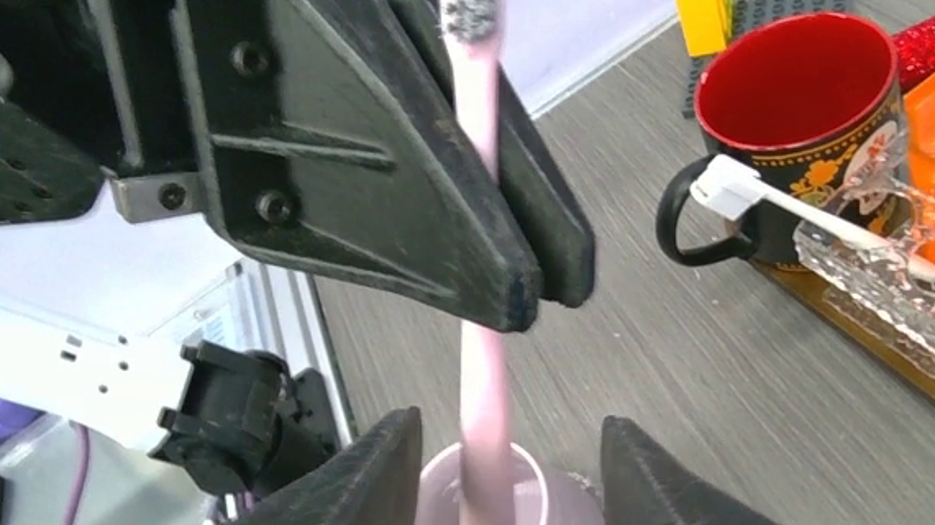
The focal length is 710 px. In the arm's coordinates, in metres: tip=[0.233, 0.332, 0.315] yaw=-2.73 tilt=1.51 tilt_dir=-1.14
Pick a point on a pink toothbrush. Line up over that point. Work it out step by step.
Pink toothbrush: pixel (489, 402)
Spot straight below the gripper: (505, 426)
Gap right in the image ≈ 0.005 m, after correcting for the viewing angle (in raw pixels, the point is left of the landing spot)
Gap up in the image ≈ -0.004 m
Image right, in the arm's axes = (cos(yaw), sin(yaw)) = (cos(-2.73), sin(-2.73)) = (-0.916, -0.400)
Image up, in the arm's axes = (-sin(yaw), cos(yaw)) = (0.400, -0.916)
Move = gap right × image right + gap up × image up = 0.005 × (-0.916, -0.400) + (-0.004) × (0.400, -0.916) = (-0.006, 0.002) m
New position = tip + move = (0.233, 0.332) + (-0.006, 0.002) = (0.227, 0.334) m
Distance to move = √((-0.006)² + 0.002²) = 0.006 m
Lined up to begin with (within 0.02 m)? 0.006 < 0.02, so yes
